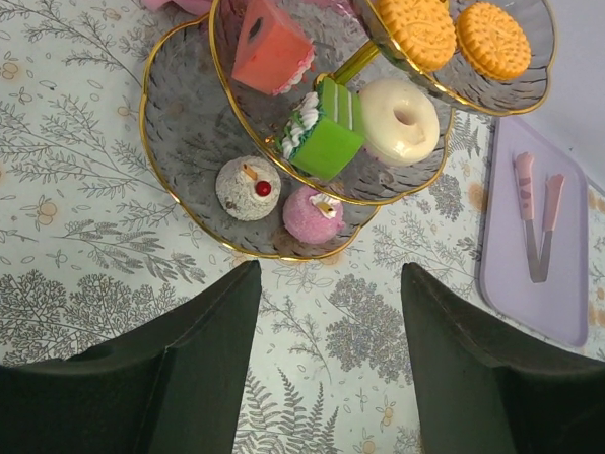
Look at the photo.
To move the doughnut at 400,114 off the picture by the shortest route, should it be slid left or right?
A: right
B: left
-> A
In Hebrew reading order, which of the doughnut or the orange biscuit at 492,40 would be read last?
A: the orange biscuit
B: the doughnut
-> B
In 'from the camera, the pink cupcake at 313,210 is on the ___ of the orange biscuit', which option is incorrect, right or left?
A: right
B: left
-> A
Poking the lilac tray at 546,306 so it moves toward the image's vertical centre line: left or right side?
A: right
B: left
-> A
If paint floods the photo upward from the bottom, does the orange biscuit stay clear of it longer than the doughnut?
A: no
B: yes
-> B
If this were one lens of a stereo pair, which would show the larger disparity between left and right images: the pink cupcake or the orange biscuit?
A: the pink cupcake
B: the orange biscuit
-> B
